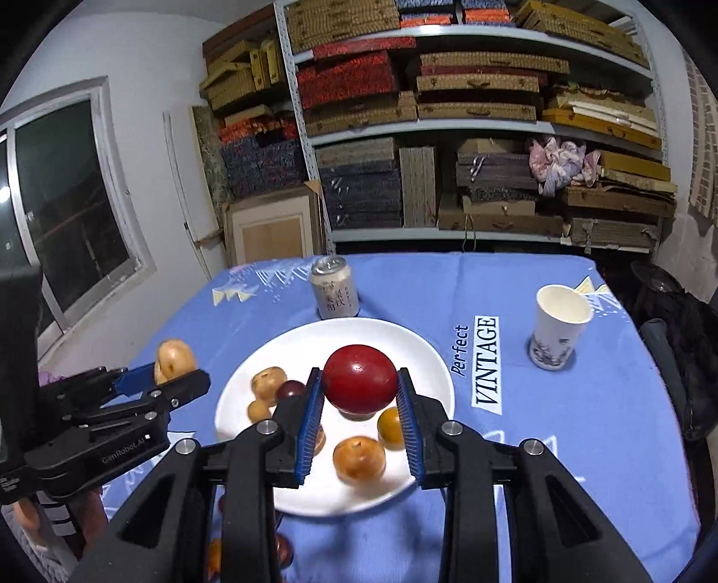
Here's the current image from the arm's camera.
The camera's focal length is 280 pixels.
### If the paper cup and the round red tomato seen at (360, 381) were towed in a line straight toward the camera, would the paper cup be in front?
no

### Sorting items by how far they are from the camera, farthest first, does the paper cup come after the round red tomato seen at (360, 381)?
no

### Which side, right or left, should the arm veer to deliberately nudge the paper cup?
right

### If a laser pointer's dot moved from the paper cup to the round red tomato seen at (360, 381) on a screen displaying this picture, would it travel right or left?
left

